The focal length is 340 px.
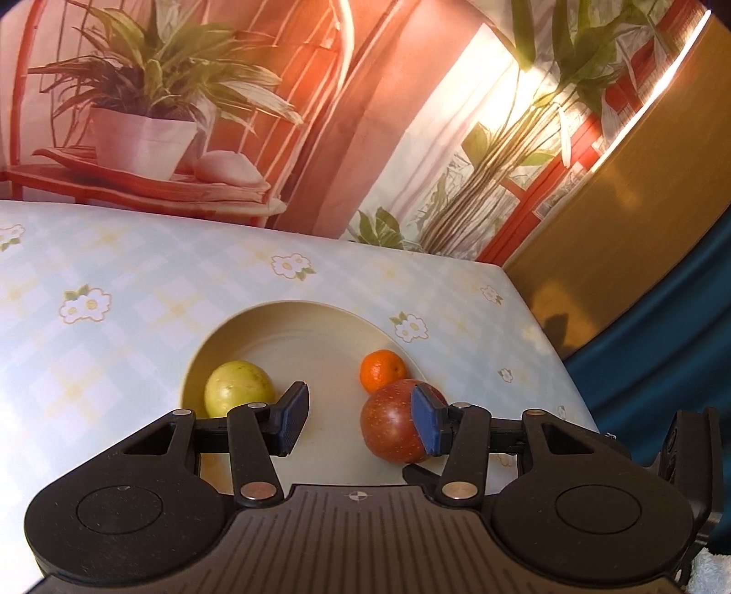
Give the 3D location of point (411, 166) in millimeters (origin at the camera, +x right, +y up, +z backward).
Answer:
(77, 203, -460)

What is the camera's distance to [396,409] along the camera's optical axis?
0.21 meters

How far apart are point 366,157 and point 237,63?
215 millimetres

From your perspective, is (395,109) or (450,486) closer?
(450,486)

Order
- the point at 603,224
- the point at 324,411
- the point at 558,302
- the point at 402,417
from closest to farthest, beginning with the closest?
the point at 402,417 < the point at 324,411 < the point at 603,224 < the point at 558,302

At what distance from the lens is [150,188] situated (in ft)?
1.15

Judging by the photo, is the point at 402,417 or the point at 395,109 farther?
the point at 395,109

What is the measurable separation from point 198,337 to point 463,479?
227 mm

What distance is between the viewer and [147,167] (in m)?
0.33

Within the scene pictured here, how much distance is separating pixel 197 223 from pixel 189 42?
198 mm

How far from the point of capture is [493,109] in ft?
1.30

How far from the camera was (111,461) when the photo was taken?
0.06 m

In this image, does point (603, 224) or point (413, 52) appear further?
point (603, 224)

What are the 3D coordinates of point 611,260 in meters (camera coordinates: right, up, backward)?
(0.550, 0.102, -0.591)

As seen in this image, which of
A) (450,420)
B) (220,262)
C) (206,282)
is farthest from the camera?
(220,262)

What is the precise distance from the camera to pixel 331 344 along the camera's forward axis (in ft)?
0.93

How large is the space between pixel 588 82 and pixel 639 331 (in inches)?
21.54

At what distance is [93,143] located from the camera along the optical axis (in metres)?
0.28

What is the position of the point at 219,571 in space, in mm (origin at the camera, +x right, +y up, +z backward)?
(-21, -40, -37)

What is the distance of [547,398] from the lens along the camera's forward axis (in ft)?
1.28

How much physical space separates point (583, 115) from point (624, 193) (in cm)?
19.9

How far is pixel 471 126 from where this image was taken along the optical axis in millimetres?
420

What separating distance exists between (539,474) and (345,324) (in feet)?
0.76
